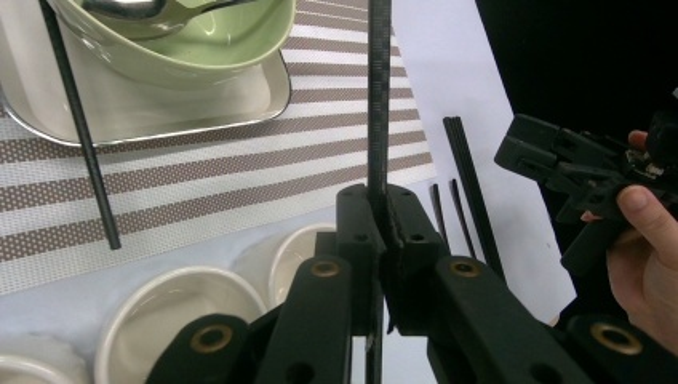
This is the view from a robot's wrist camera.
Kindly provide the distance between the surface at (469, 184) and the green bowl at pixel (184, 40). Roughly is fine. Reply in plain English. The surface at (469, 184) and the green bowl at pixel (184, 40) sit about 11 in from each other.
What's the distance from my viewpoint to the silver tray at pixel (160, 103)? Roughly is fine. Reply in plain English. The silver tray at pixel (160, 103) lies at roughly 8 in from the camera.
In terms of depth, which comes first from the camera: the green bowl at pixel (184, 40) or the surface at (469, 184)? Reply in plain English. Comparing the green bowl at pixel (184, 40) and the surface at (469, 184), the smaller distance from the camera belongs to the green bowl at pixel (184, 40).
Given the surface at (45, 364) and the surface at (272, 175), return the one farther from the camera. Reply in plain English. Ranking the surface at (45, 364) and the surface at (272, 175) by depth, the farther comes out as the surface at (272, 175).
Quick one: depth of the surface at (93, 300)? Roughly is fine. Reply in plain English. Along the camera's viewing axis, the surface at (93, 300) is 7 in out.
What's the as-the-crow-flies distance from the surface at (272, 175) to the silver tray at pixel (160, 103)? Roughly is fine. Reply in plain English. The Euclidean distance from the surface at (272, 175) to the silver tray at pixel (160, 103) measures 3 in.
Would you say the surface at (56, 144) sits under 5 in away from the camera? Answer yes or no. no
